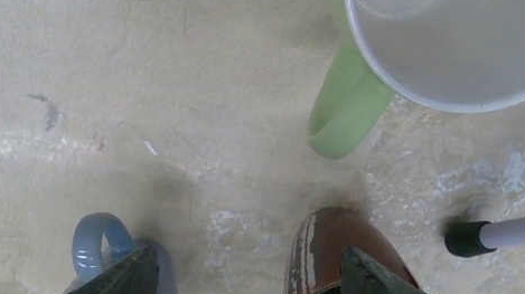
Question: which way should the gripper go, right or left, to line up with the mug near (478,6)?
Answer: Right

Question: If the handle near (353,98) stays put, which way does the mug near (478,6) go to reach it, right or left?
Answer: Left

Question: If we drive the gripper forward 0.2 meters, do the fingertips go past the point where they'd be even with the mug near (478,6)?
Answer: Yes

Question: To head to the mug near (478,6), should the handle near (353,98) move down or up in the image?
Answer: Up

